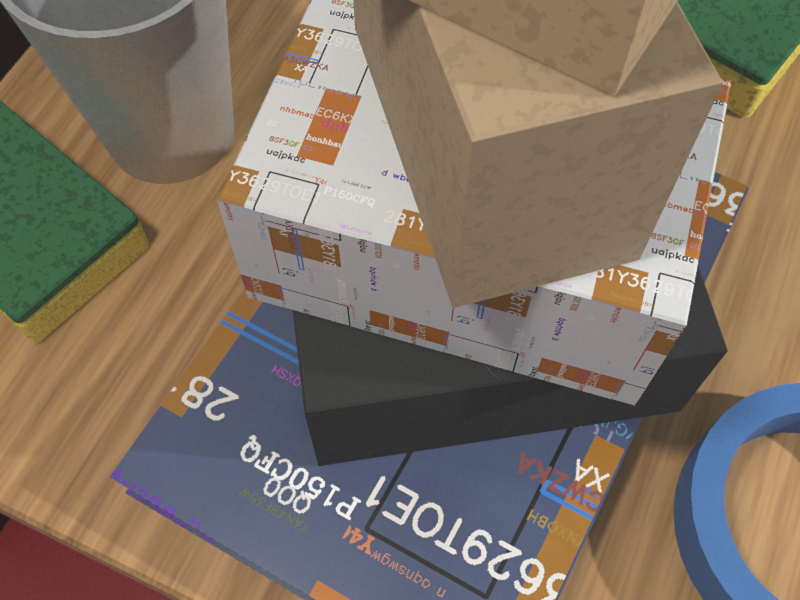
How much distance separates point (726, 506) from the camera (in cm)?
35.0

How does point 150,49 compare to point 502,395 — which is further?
point 150,49

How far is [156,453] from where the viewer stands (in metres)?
0.336

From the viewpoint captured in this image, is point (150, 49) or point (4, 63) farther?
point (4, 63)

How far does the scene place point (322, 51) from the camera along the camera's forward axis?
0.271 meters

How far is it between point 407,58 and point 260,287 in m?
0.105

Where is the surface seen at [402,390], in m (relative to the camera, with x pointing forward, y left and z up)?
(0.286, -0.001, -0.028)

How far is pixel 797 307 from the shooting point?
0.388 metres

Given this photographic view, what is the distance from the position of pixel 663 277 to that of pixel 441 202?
0.065 meters

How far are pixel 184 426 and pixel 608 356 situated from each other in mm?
163

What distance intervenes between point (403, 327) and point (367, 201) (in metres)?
0.051

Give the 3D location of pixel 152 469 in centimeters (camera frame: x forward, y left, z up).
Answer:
(33.3, 8.9, -6.1)

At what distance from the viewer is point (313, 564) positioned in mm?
318

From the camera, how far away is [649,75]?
177mm

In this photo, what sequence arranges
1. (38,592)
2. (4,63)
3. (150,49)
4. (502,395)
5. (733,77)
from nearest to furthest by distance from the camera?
(502,395)
(150,49)
(733,77)
(4,63)
(38,592)

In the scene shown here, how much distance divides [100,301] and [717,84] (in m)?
0.285

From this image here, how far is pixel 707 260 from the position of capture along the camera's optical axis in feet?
1.223

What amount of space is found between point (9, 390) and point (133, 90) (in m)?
0.130

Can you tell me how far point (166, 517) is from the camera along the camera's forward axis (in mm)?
347

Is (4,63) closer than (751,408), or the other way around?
(751,408)

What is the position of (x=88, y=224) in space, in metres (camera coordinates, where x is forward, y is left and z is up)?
(0.376, 0.126, 0.031)

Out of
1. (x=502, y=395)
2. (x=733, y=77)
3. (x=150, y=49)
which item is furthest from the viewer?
(x=733, y=77)

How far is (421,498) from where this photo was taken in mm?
329
